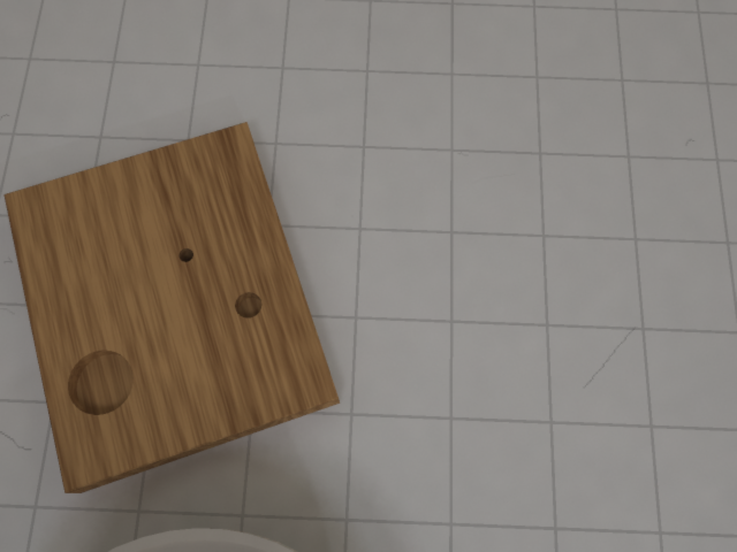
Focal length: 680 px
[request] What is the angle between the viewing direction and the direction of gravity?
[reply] 18°
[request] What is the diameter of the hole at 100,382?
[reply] 2 cm
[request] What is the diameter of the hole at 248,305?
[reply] 1 cm
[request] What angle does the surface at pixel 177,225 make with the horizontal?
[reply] 0°
